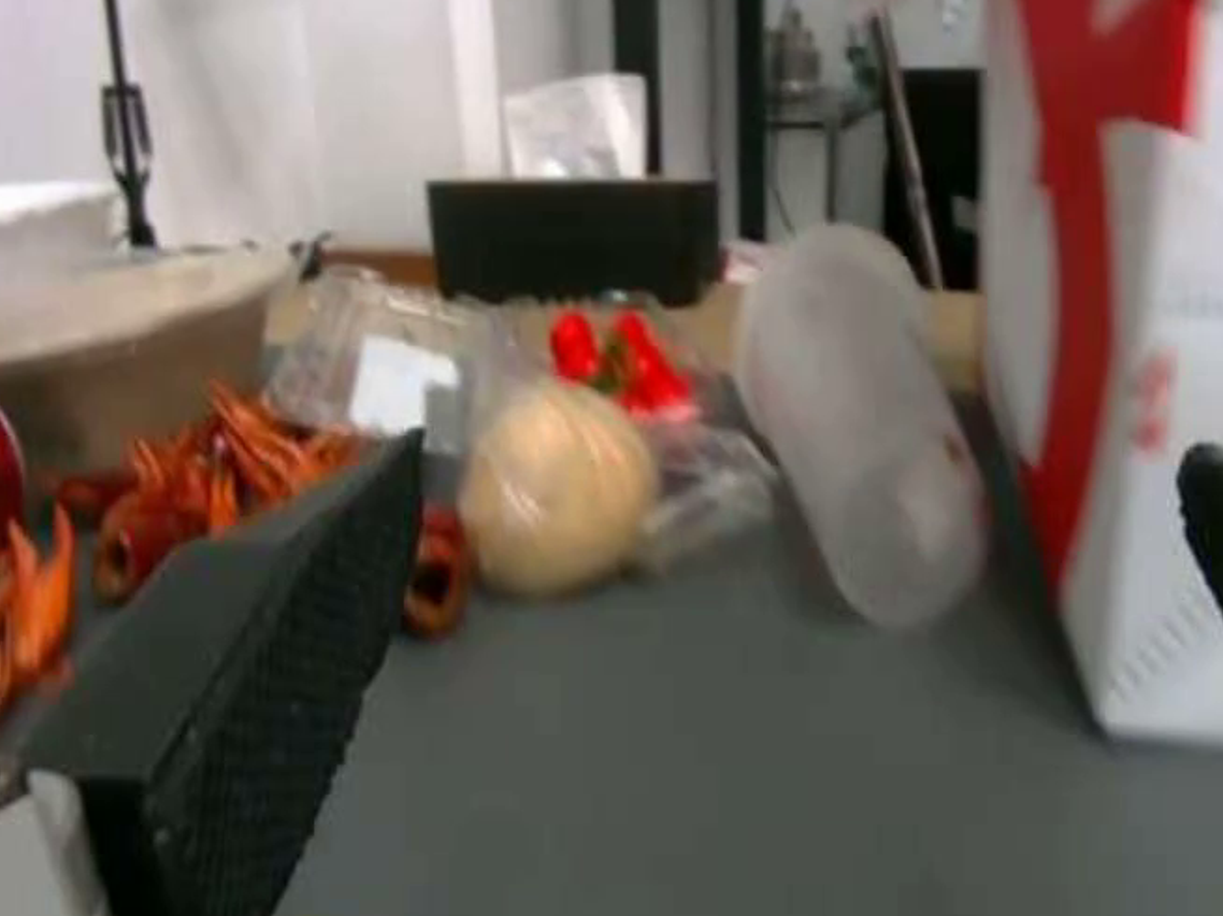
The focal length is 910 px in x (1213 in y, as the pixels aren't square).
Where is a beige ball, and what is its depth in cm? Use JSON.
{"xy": [560, 488], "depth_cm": 33.7}
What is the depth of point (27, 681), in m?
0.298
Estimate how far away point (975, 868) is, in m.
0.226
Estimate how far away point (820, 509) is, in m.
0.319
